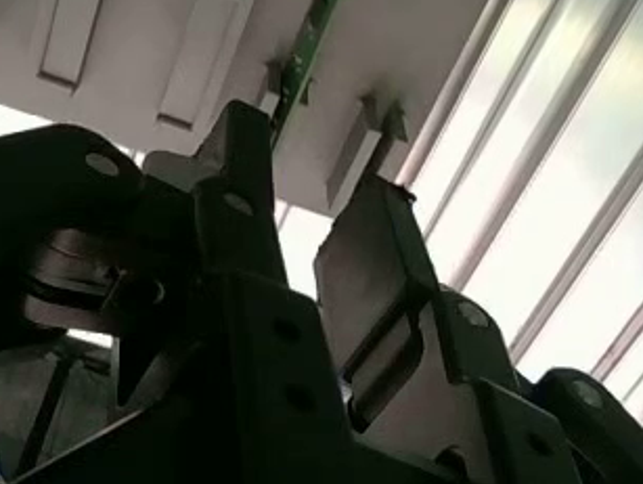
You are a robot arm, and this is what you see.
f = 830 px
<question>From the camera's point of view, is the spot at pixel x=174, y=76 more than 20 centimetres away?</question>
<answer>Yep.</answer>
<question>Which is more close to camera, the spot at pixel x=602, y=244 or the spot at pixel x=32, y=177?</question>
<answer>The spot at pixel x=32, y=177.</answer>
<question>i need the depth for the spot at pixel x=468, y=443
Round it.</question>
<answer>10 centimetres.</answer>
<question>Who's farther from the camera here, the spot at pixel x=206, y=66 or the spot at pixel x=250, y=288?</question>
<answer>The spot at pixel x=206, y=66.</answer>
